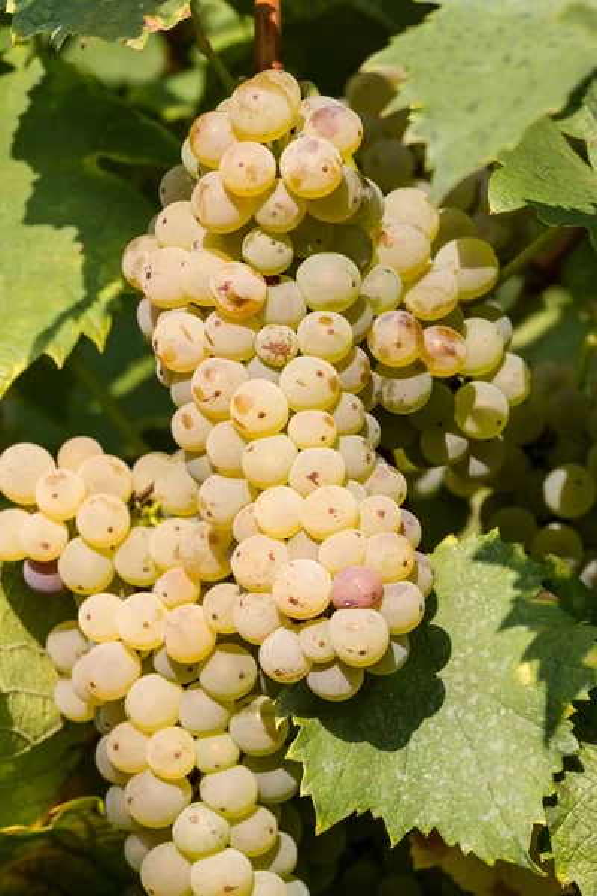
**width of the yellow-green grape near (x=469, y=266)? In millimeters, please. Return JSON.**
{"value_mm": 14}

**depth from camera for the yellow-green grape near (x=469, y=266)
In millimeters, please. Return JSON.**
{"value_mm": 433}

